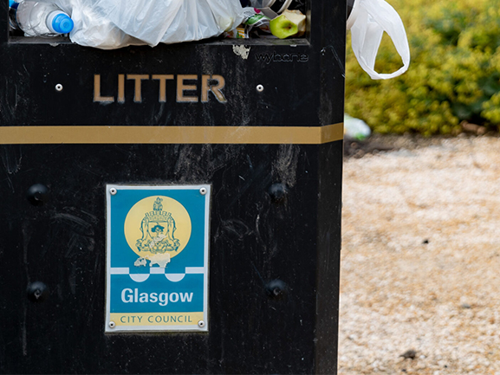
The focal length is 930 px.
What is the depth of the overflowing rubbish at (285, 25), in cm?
207.6
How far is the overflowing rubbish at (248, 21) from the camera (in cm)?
209.8
